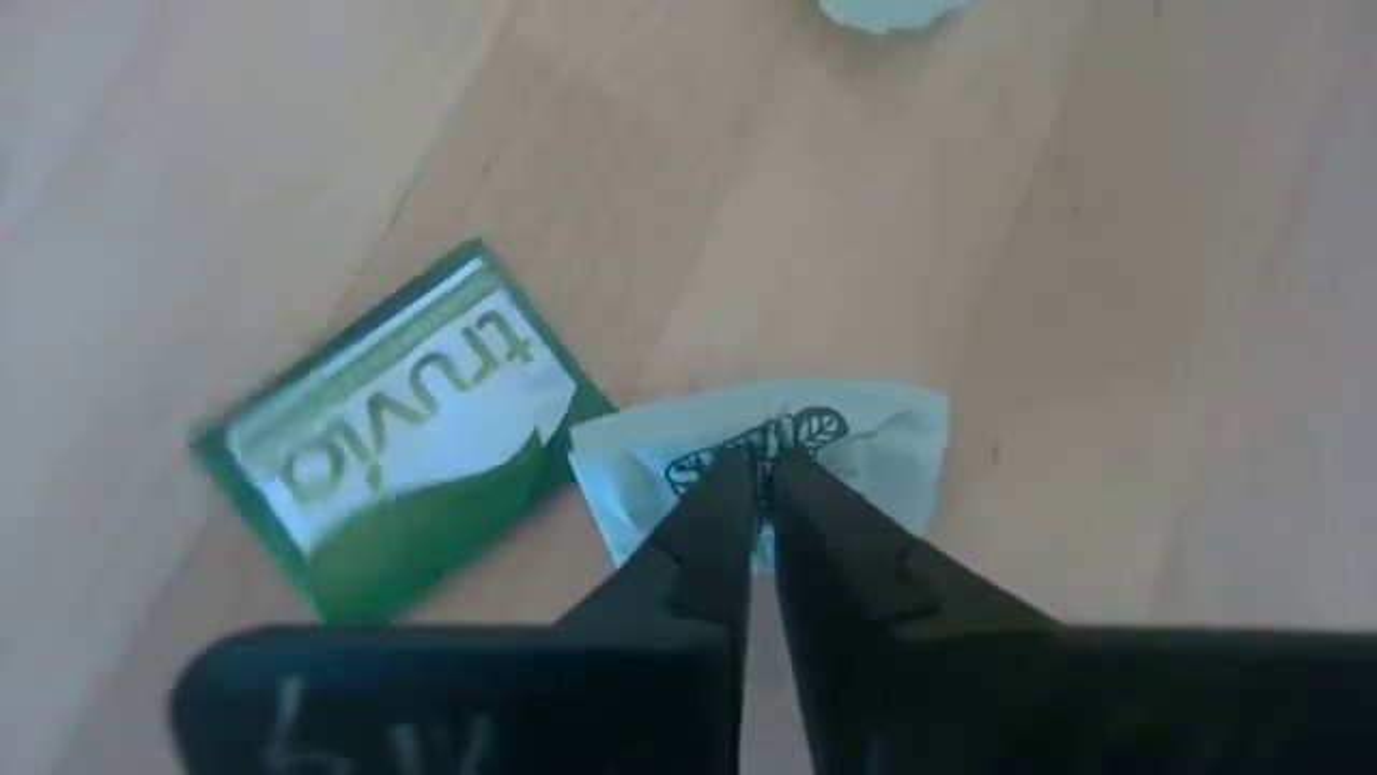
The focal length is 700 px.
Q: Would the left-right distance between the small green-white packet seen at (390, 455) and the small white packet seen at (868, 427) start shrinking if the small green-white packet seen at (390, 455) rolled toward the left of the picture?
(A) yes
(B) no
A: (B) no
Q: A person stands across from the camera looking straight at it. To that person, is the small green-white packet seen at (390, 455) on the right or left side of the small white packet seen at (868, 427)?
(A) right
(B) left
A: (A) right
